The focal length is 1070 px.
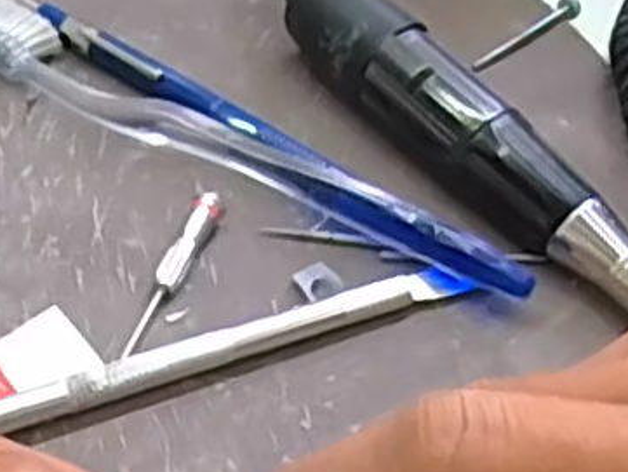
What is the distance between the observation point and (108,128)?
0.965ft

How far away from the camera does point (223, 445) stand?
23.7cm

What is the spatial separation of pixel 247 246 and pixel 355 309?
3.5 cm

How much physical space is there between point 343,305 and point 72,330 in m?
0.065

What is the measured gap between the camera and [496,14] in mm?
348

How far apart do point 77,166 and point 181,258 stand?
47 millimetres

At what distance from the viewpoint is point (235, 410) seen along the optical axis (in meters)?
0.243

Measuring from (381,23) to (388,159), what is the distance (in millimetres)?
37

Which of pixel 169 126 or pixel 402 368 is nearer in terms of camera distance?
pixel 402 368

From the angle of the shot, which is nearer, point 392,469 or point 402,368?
point 392,469

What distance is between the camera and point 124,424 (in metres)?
0.237

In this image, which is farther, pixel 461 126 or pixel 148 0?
pixel 148 0

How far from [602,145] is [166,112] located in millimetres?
126

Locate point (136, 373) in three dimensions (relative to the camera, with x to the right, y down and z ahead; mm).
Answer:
(-40, 31, 237)

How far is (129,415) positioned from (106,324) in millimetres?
26

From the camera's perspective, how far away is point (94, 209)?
27.8 centimetres

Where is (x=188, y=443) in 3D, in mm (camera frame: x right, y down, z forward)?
(-28, 46, 237)

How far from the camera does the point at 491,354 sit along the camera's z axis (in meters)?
0.261

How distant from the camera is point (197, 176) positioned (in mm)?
288

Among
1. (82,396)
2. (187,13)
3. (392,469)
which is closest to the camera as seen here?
(392,469)

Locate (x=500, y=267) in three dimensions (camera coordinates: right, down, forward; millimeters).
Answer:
(46, 8, 263)

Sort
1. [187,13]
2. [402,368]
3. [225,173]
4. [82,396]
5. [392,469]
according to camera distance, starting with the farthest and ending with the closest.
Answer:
1. [187,13]
2. [225,173]
3. [402,368]
4. [82,396]
5. [392,469]

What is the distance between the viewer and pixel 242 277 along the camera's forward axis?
0.268 meters
